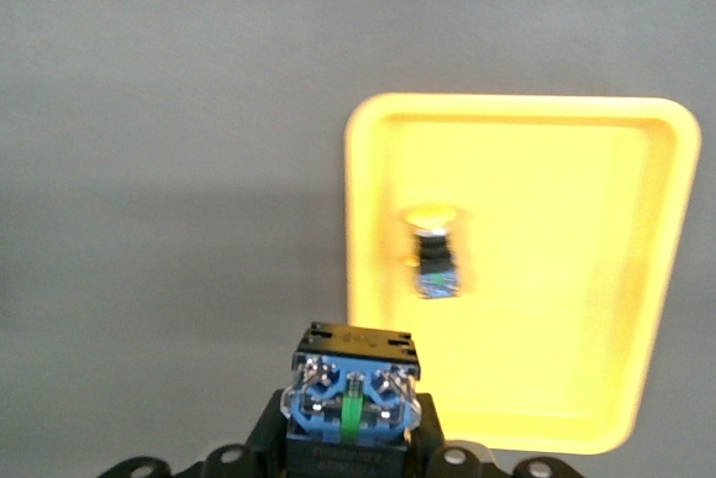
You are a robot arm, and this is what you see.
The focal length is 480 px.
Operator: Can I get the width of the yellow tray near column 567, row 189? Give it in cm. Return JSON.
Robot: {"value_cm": 26.9}
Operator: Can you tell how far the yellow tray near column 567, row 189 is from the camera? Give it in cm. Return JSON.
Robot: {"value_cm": 40.3}
